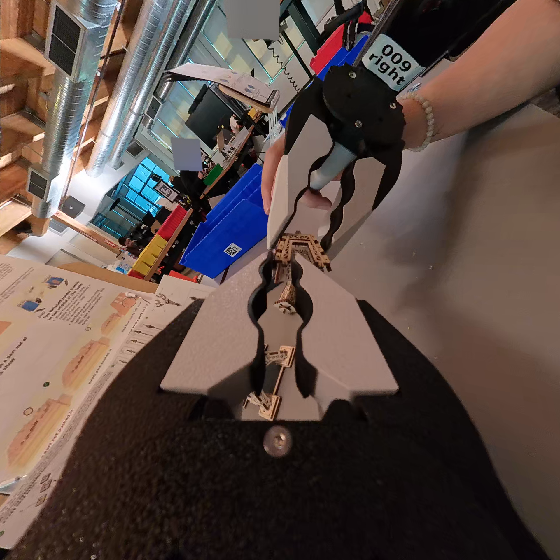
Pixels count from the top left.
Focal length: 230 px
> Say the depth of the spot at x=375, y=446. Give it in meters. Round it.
0.05 meters
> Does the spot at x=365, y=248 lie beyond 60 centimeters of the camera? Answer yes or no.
no
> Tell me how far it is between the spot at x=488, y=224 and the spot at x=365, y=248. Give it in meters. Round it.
0.12 meters
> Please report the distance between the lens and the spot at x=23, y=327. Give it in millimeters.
350 millimeters
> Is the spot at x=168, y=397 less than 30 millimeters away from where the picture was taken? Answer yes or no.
no
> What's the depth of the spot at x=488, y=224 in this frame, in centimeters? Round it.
20 centimeters
